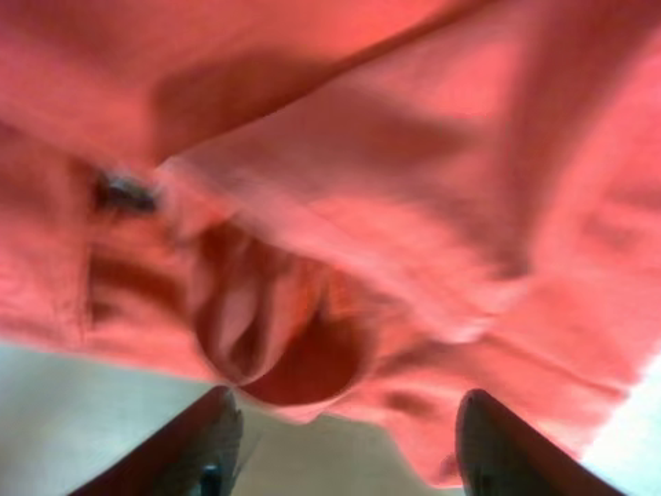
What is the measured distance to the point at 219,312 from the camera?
0.632ft

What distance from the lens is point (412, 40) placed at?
14.1cm

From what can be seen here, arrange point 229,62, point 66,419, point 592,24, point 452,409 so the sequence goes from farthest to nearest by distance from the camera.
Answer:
1. point 66,419
2. point 452,409
3. point 229,62
4. point 592,24

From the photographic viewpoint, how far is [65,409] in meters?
0.29

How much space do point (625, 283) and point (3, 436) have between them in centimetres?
39.3

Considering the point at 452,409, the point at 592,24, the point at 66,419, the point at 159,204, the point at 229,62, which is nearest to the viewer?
the point at 592,24

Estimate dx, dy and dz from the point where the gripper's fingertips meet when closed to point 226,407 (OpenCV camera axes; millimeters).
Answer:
(-24, -3, -6)

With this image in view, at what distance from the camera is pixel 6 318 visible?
9.47 inches

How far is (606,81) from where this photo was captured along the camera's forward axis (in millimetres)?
134

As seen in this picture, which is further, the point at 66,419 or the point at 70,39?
the point at 66,419

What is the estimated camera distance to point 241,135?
163mm

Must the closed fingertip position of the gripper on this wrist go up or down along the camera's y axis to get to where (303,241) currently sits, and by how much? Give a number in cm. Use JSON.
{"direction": "up", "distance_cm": 3.7}

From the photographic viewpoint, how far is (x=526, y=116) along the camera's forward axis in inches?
5.72

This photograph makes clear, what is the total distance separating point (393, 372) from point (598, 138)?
0.13 m

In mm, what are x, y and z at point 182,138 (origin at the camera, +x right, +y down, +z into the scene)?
(-56, -42, 173)

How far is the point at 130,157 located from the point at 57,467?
0.891 feet

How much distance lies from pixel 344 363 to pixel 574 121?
0.14 metres

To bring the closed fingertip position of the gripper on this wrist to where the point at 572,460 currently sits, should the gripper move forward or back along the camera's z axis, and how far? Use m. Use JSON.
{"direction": "back", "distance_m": 0.032}

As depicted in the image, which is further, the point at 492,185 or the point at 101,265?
the point at 101,265

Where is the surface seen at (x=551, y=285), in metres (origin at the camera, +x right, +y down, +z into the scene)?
(0.088, 0.015, 0.175)

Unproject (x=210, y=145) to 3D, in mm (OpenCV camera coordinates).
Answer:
(-44, -38, 166)

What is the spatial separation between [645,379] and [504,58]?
0.16 meters

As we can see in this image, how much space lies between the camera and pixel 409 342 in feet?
0.66

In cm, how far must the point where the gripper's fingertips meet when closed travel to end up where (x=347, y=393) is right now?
12.6

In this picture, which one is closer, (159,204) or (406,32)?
(406,32)

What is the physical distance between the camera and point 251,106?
6.41 inches

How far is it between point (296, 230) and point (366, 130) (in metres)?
0.05
